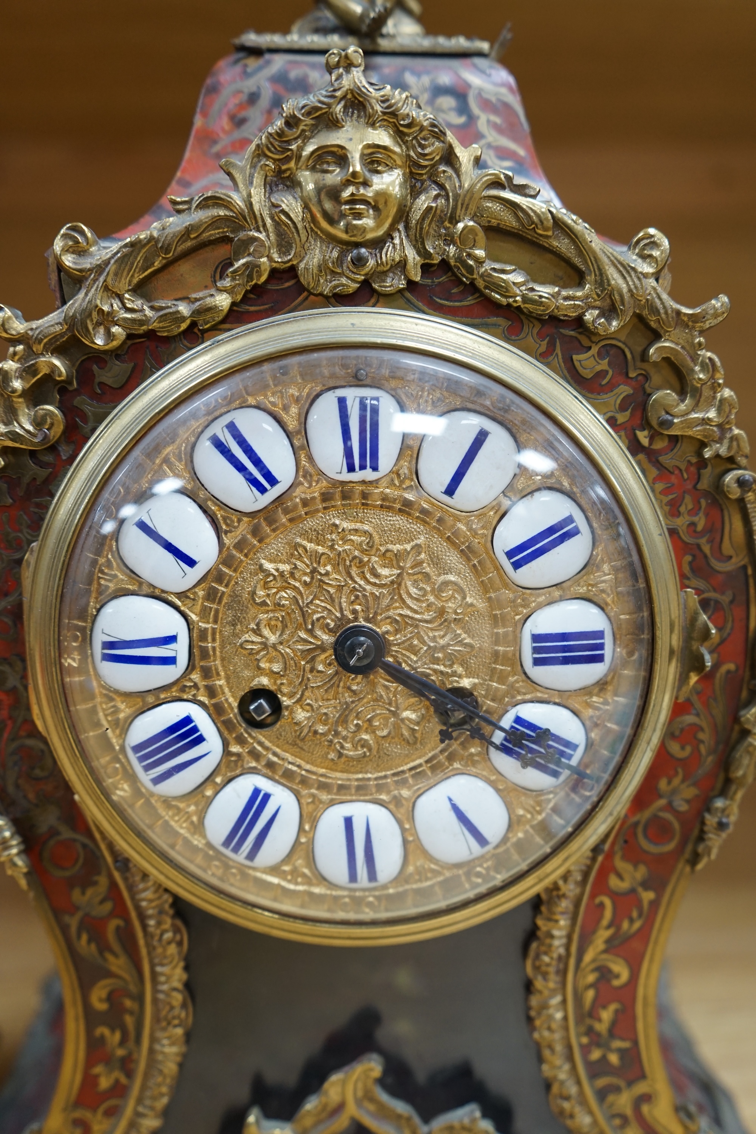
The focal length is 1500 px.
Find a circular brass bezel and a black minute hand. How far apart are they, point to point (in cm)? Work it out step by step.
Circular brass bezel: pixel (353, 336), depth ≈ 34.1 cm
Black minute hand: pixel (444, 703), depth ≈ 34.5 cm
Gap across the image ≈ 8.6 cm
Depth gap = 34.5 − 34.1 = 0.4 cm
Total distance = √(gap across the image² + depth gap²) = √(8.6² + 0.4²) = 8.6 cm
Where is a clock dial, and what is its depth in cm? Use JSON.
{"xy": [407, 603], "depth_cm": 34.5}
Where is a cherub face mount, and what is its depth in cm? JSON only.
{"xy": [355, 182], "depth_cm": 33.8}
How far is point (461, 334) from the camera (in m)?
0.346
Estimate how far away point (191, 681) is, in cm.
34.4
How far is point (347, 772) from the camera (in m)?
0.350
